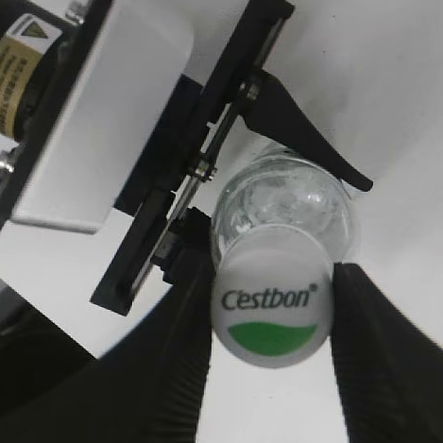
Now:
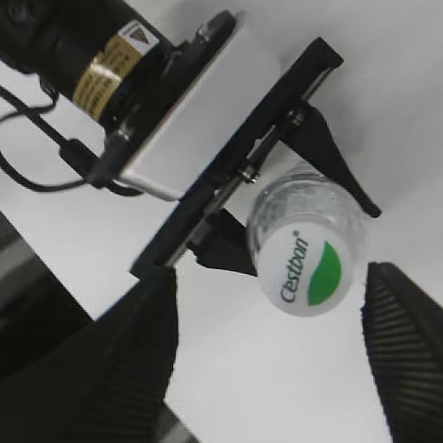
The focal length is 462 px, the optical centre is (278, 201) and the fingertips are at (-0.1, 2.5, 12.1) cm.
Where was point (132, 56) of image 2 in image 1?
[30, 57]
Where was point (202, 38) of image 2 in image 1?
[75, 20]
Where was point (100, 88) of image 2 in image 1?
[1, 103]
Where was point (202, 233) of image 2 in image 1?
[167, 244]
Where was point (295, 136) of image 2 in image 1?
[252, 114]
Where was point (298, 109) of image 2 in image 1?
[250, 78]
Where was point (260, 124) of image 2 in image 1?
[209, 105]
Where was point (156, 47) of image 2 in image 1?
[58, 40]
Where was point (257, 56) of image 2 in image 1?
[153, 32]
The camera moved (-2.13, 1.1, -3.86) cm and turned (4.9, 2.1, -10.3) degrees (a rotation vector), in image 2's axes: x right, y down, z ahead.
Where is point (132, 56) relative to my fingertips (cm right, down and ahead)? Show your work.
Same point in image 1: (30, 57)
Lens distortion: small
Corrected for the turn = (30, 57) rotated by (-4.9, -2.1, 10.3) degrees = (41, 54)
Parallax in x = 41 - 132 = -91 px
Pixels from centre = 41 - 278 = -237 px
Depth = (focal length × move right - pixels from centre × move ahead) / parallax = (462 × (-2.13) - (-237) × (-3.86)) / (-91) = (-984.06 - 914.82) / (-91) = -1898.88 / (-91) = 20.9 cm
Right of the camera = (x - centre x) × depth / focal length = (132 - 278) × 20.9 / 462 = -6.6 cm
Down from the camera = (y - centre y) × depth / focal length = (56 - 201) × 20.9 / 462 = -6.6 cm
Offset = (right, down, depth) - fingertips = (-6.6, -6.6, 20.9) - (-0.1, 2.5, 12.1) = (-6.5, -9.1, 8.8) cm
Would the fingertips close on that exact spot? no
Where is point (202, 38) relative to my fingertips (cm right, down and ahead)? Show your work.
Same point in image 1: (75, 20)
Lens distortion: small
Corrected for the turn = (75, 20) rotated by (-4.9, -2.1, 10.3) degrees = (93, 28)
Parallax in x = 93 - 202 = -109 px
Pixels from centre = 93 - 278 = -185 px
Depth = (focal length × move right - pixels from centre × move ahead) / parallax = (462 × (-2.13) - (-185) × (-3.86)) / (-109) = (-984.06 - 714.1) / (-109) = -1698.16 / (-109) = 15.6 cm
Right of the camera = (x - centre x) × depth / focal length = (202 - 278) × 15.6 / 462 = -2.6 cm
Down from the camera = (y - centre y) × depth / focal length = (38 - 201) × 15.6 / 462 = -5.5 cm
Offset = (right, down, depth) - fingertips = (-2.6, -5.5, 15.6) - (-0.1, 2.5, 12.1) = (-2.5, -8.0, 3.5) cm
Would the fingertips close on that exact spot? no
